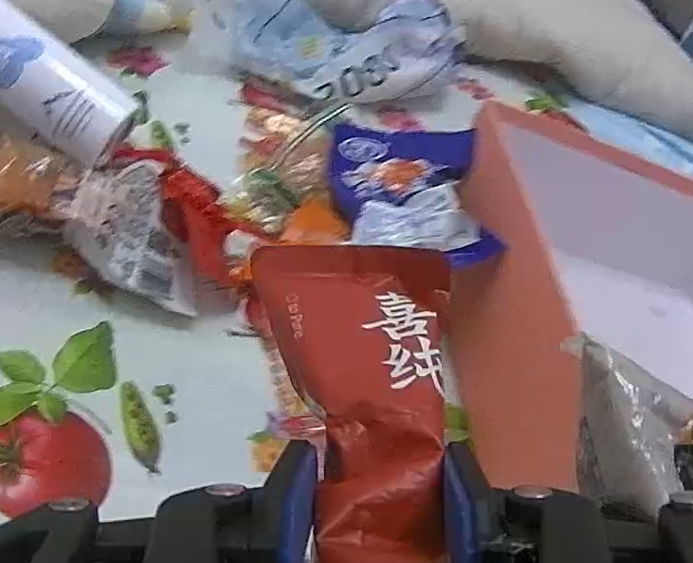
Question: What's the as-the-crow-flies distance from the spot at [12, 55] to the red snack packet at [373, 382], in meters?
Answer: 0.396 m

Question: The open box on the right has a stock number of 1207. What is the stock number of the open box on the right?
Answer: 1207

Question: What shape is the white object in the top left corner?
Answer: It is a cylinder.

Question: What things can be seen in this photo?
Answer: Snack packets, an open box, a white cylinder, a printed tablecloth, gripper fingers

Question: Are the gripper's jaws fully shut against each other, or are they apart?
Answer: They are apart, with a packet between them.

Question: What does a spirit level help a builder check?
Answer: It helps check whether a surface is perfectly horizontal or vertical.

